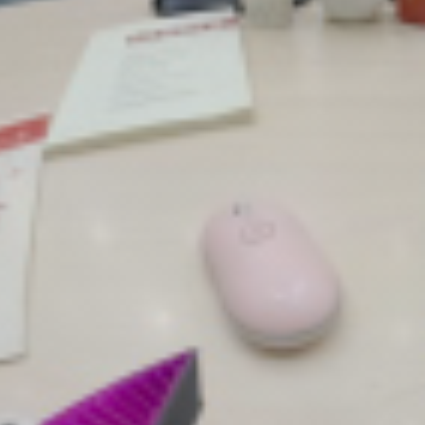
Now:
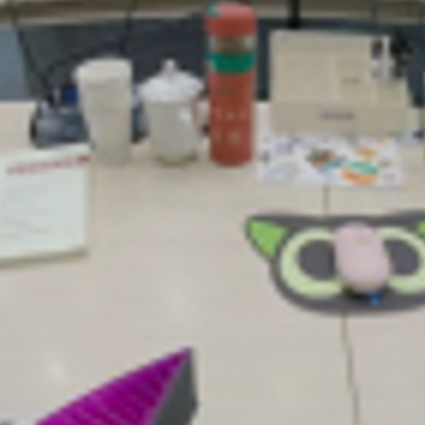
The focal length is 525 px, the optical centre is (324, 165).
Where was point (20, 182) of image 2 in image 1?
[145, 49]
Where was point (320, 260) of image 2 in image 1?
out of view
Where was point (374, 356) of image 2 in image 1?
out of view
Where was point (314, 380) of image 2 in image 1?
out of view
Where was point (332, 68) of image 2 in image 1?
out of view
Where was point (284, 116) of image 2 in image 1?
out of view
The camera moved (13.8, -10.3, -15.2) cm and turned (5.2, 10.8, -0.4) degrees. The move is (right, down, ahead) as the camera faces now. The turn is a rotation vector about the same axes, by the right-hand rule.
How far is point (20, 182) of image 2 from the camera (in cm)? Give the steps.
Same point in image 1: (145, 49)
Lens distortion: too large to triangulate
Depth ≈ 64.4 cm
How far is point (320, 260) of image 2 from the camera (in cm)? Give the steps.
Same point in image 1: out of view, so can't triangulate
Depth ≈ 58.3 cm
